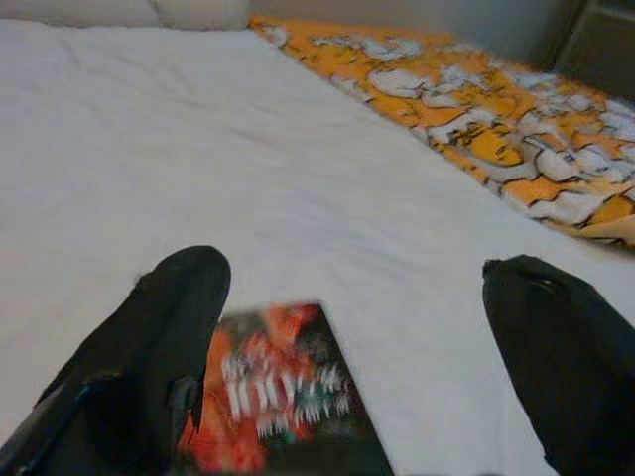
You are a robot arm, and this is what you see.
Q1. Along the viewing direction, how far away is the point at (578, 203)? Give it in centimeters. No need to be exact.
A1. 57 cm.

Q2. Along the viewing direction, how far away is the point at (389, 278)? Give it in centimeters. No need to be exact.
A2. 41 cm.

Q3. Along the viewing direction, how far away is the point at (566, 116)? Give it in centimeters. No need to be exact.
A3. 96 cm.

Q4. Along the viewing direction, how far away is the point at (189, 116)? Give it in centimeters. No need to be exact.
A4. 62 cm.

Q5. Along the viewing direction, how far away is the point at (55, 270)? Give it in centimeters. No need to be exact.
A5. 34 cm.

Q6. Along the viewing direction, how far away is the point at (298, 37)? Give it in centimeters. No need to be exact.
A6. 105 cm.

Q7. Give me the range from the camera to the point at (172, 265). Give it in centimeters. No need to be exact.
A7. 9 cm.

